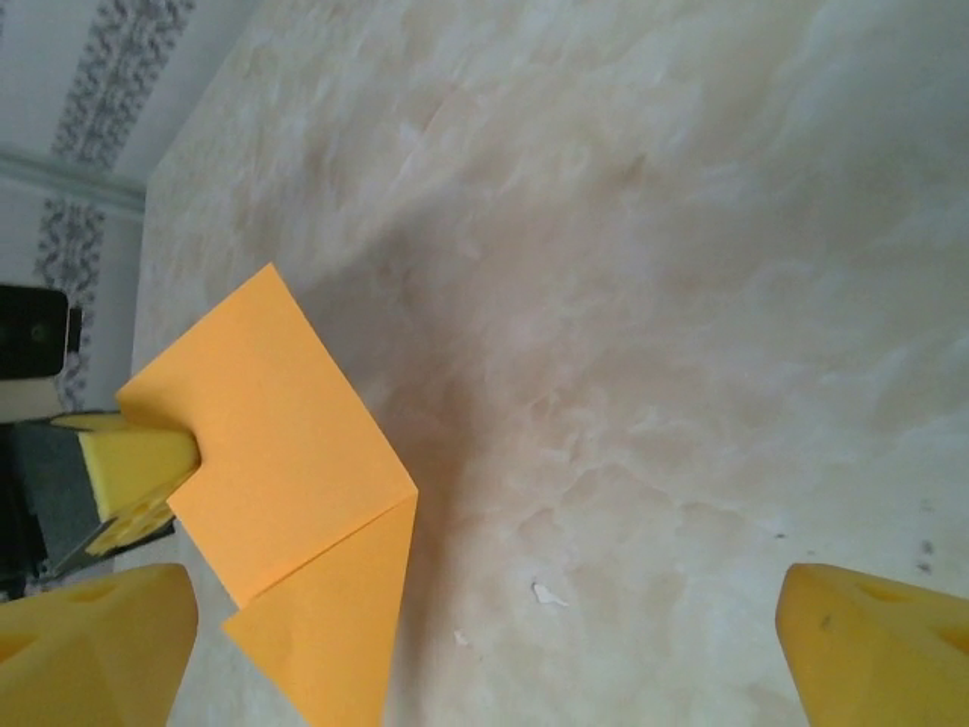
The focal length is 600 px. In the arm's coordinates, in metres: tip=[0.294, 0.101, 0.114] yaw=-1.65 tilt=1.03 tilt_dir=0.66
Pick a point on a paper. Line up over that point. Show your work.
Paper: at (286, 468)
Spot straight below the gripper: (766, 559)
Error right in the picture ≈ -0.145 m
Error up in the picture ≈ 0.029 m
Picture right, in the arm's axes = (cos(yaw), sin(yaw)) = (cos(-1.65), sin(-1.65)) = (-0.079, -0.997)
Picture up, in the arm's axes = (-sin(yaw), cos(yaw)) = (0.997, -0.079)
Move = error right · picture right + error up · picture up = -0.145 · (-0.079, -0.997) + 0.029 · (0.997, -0.079) = (0.040, 0.142) m
Target = tip + move = (0.294, 0.101) + (0.040, 0.142) = (0.334, 0.243) m
Length of the move = √(0.040² + 0.142²) = 0.148 m
Lined up before moving (within 0.02 m)? 0.148 ≥ 0.02, so no
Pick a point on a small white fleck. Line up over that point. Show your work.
Small white fleck: at (545, 595)
Spot straight below the gripper: (766, 559)
Error right in the picture ≈ -0.081 m
Error up in the picture ≈ -0.016 m
Picture right, in the arm's axes = (cos(yaw), sin(yaw)) = (cos(-1.65), sin(-1.65)) = (-0.079, -0.997)
Picture up, in the arm's axes = (-sin(yaw), cos(yaw)) = (0.997, -0.079)
Move = error right · picture right + error up · picture up = -0.081 · (-0.079, -0.997) + (-0.016) · (0.997, -0.079) = (-0.010, 0.082) m
Target = tip + move = (0.294, 0.101) + (-0.010, 0.082) = (0.284, 0.183) m
Length of the move = √((-0.010)² + 0.082²) = 0.083 m
Lined up before moving (within 0.02 m)? 0.083 ≥ 0.02, so no
